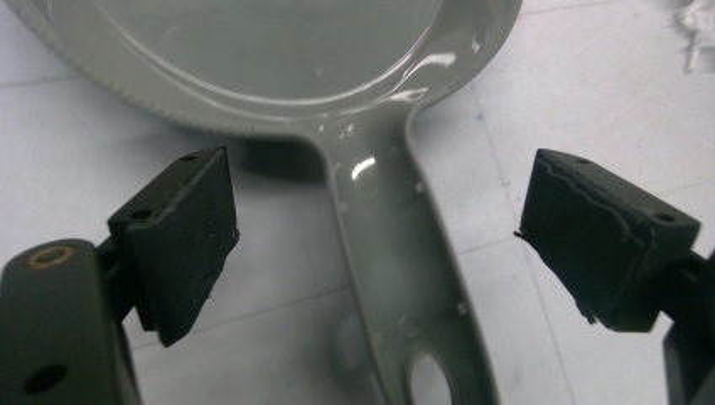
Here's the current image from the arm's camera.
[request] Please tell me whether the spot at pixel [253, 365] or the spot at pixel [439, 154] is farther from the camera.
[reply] the spot at pixel [439, 154]
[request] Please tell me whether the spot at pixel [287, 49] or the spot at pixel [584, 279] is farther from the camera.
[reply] the spot at pixel [287, 49]
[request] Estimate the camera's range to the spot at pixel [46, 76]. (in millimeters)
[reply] approximately 121 mm
